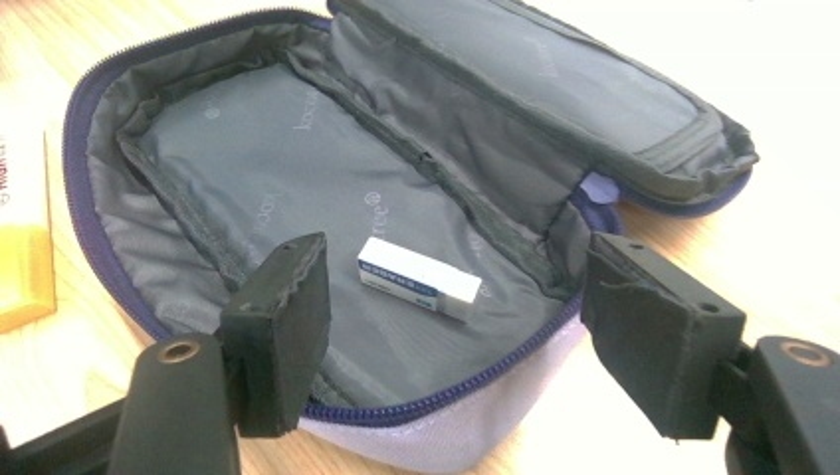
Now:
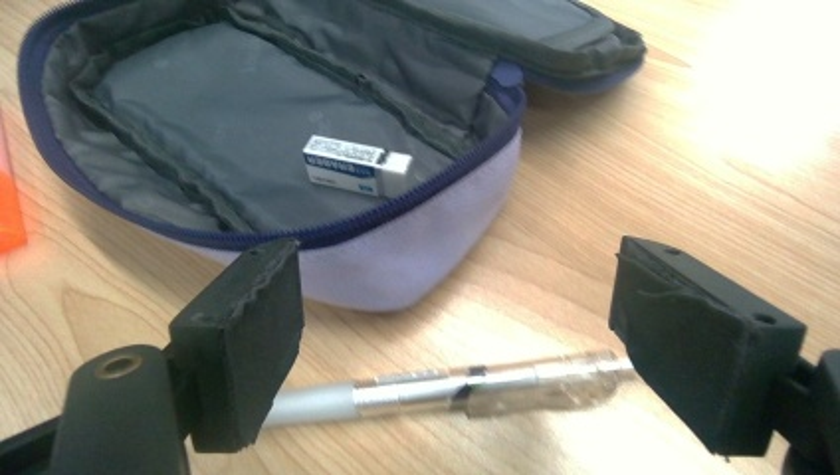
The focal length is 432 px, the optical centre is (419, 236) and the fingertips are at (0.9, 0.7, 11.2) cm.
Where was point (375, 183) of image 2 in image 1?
[435, 301]
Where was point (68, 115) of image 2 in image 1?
[110, 177]
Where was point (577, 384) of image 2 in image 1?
out of view
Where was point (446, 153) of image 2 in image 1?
[515, 261]
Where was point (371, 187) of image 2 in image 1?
[430, 303]
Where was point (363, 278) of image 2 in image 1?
[418, 449]
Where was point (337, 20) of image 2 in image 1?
[404, 82]
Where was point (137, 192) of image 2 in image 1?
[174, 291]
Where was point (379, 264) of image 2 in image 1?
[437, 439]
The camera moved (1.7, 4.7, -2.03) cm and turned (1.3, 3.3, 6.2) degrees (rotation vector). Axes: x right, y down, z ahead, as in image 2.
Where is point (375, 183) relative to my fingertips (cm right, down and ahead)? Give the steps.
In image 1: (435, 301)
Lens distortion: small
With the camera's turn undone = (435, 301) rotated by (-1.3, -3.3, -6.2) degrees = (418, 310)
Shift in y = 310 − 183 = 127 px
Pixels from centre = 310 − 236 = 74 px
Depth = (focal length × move down − pixels from centre × move ahead) / shift = (432 × 4.7 − 74 × (-2.03)) / 127 = (2030.4 − (-150.22)) / 127 = 2180.62 / 127 = 17.2 cm
Right of the camera = (x − centre x) × depth / focal length = (375 − 419) × 17.2 / 432 = -1.8 cm
Down from the camera = (y − centre y) × depth / focal length = (183 − 236) × 17.2 / 432 = -2.1 cm
From the fingertips = (right, down, depth) − fingertips = (-1.8, -2.1, 17.2) − (0.9, 0.7, 11.2) = (-2.7, -2.8, 6.0) cm
Would the fingertips close on that exact spot? no
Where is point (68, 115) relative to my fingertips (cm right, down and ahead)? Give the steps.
In image 1: (110, 177)
Lens distortion: small
With the camera's turn undone = (110, 177) rotated by (-1.3, -3.3, -6.2) degrees = (67, 221)
Shift in y = 221 − 115 = 106 px
Pixels from centre = 221 − 236 = -15 px
Depth = (focal length × move down − pixels from centre × move ahead) / shift = (432 × 4.7 − (-15) × (-2.03)) / 106 = (2030.4 − 30.45) / 106 = 1999.95 / 106 = 18.9 cm
Right of the camera ≈ -15.5 cm
Down from the camera ≈ -5.4 cm
From the fingertips = (right, down, depth) − fingertips = (-15.5, -5.4, 18.9) − (0.9, 0.7, 11.2) = (-16.4, -6.1, 7.7) cm
Would the fingertips close on that exact spot? no
